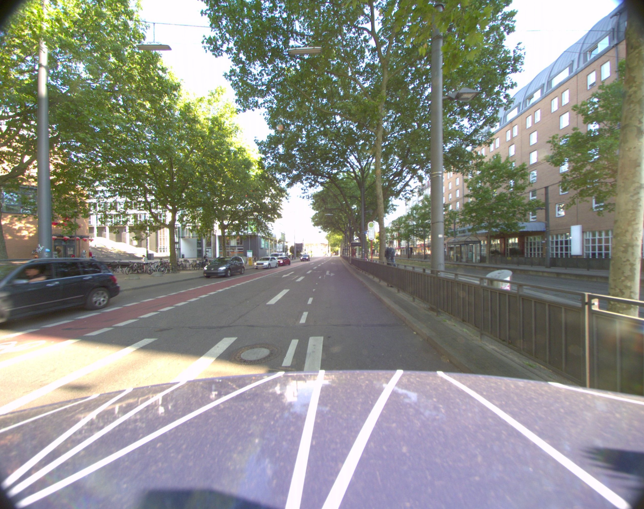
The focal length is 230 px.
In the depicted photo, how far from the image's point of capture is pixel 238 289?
11533 millimetres

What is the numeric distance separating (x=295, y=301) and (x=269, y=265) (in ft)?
65.7

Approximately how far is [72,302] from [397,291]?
31.3 feet

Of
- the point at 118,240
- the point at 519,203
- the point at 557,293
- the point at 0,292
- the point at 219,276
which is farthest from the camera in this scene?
the point at 118,240

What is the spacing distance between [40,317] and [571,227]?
1716 inches

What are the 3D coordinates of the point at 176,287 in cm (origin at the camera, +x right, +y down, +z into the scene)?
(-837, 187, 1315)

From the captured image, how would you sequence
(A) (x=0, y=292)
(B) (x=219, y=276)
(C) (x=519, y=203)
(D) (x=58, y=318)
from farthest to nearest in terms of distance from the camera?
(C) (x=519, y=203) → (B) (x=219, y=276) → (D) (x=58, y=318) → (A) (x=0, y=292)

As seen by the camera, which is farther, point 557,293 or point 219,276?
point 219,276

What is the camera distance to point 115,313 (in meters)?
7.19

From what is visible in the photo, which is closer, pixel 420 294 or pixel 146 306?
pixel 420 294

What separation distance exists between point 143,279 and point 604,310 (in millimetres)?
22895

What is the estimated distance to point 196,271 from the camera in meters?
23.5

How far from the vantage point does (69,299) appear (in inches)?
250

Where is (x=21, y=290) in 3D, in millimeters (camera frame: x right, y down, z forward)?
(-6926, 825, 5286)

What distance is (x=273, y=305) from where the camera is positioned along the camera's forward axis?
7.59 metres

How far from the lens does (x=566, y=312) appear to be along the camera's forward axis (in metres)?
2.16

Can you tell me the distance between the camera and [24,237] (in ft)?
89.0

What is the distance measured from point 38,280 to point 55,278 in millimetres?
343

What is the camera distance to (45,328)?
5.88 m

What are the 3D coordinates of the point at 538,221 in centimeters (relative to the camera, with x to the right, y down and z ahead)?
(3051, -460, 3248)

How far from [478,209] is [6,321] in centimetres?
2976

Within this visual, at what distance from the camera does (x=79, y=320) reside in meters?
6.49

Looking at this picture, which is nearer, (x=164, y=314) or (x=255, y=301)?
(x=164, y=314)
